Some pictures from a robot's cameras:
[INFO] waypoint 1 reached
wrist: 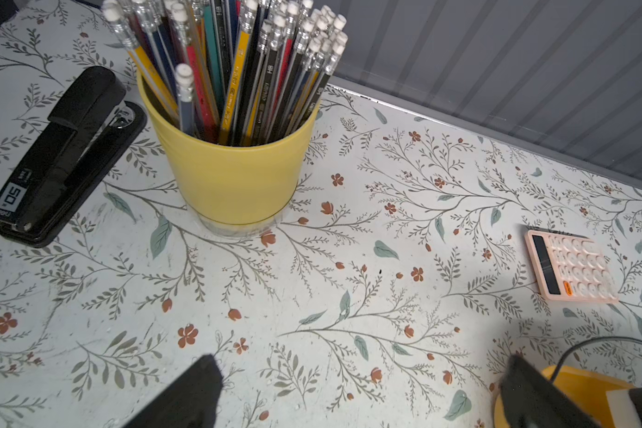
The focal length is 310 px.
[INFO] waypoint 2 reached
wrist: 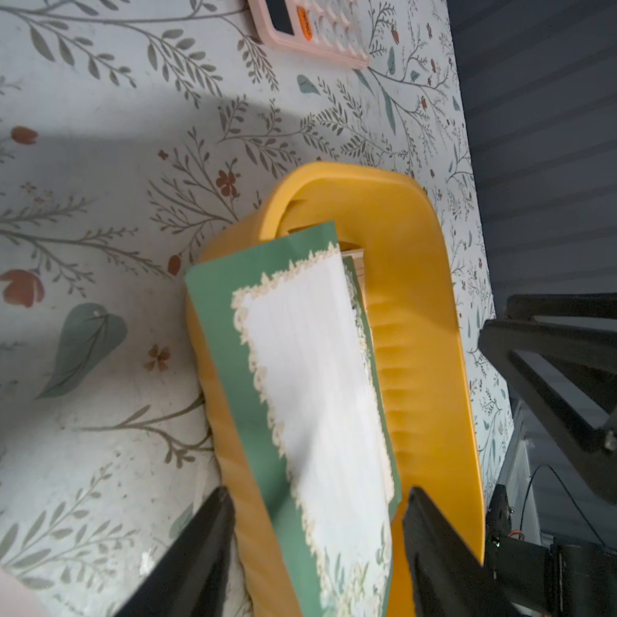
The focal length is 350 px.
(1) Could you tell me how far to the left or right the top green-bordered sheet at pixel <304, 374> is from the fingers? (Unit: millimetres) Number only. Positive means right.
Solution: -4
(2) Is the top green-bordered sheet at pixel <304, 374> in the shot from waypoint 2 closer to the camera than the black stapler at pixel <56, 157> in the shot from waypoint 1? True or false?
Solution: True.
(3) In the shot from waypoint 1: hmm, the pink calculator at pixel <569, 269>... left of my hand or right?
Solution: right
